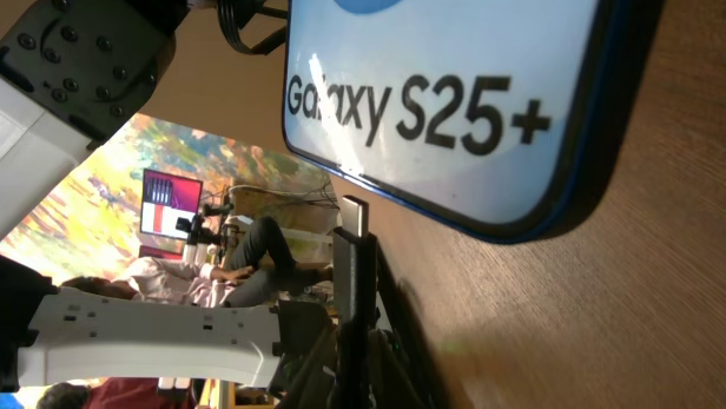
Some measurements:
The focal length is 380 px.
**From this vantage point, how far off is the spot at pixel [625, 325]? Answer in inches. A rough figure will do.**
10

**The spot at pixel [105, 187] or the spot at pixel [354, 264], farther from camera?**
spot at pixel [105, 187]

**How far back from the lens is the spot at pixel [131, 230]? Answer in inches. A rough figure will do.**
95

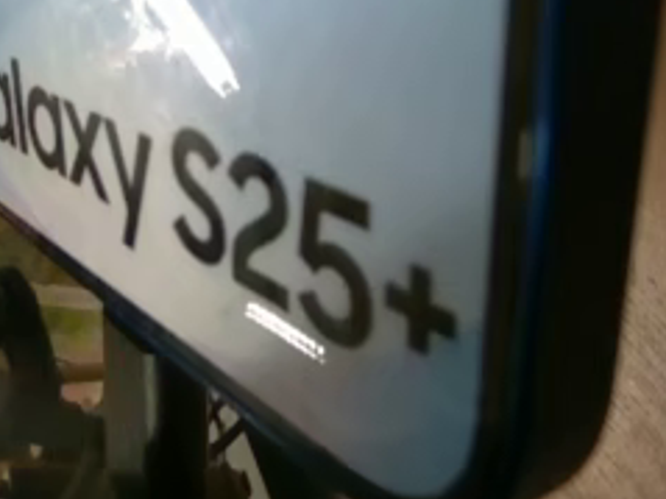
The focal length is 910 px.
**From this vantage point, how far off is the spot at pixel [15, 277]? Answer in inches. A rough figure will do.**
71

**The spot at pixel [260, 444] or the spot at pixel [293, 241], farther from camera?**
spot at pixel [260, 444]

**How far back from the lens is the spot at pixel [656, 408]? Answer in inches. A rough figure will do.**
13

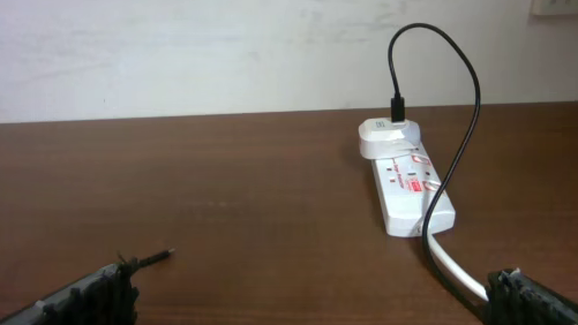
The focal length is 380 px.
**From this vantage point, how far off is the spot at pixel [467, 67]? Answer in inches. A rough figure will do.**
22

**The spot at pixel [332, 317] or the spot at pixel [308, 188], farther from camera?**
spot at pixel [308, 188]

**How far back from the lens is the spot at pixel [155, 37]? Answer in inches. A rough figure will do.**
23

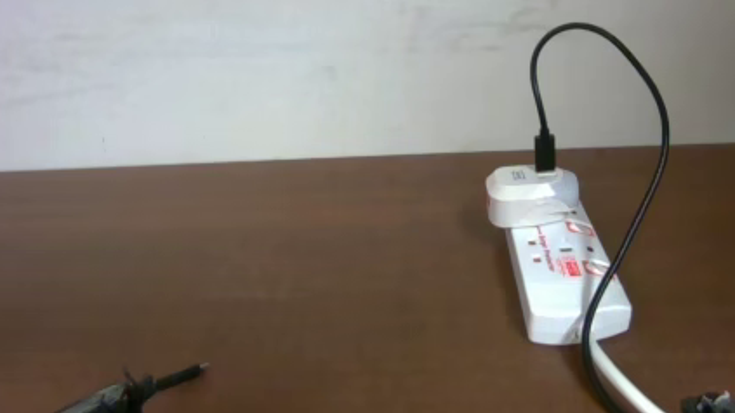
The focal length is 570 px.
**From this vantage point, how far off is the spot at pixel [7, 78]? Answer in inches. A rough figure will do.**
25

**The spot at pixel [426, 117] or the spot at pixel [25, 250], farther from camera?**
spot at pixel [426, 117]

**How far back from the lens is the spot at pixel [581, 177]? Answer in inches. A rough figure will do.**
21

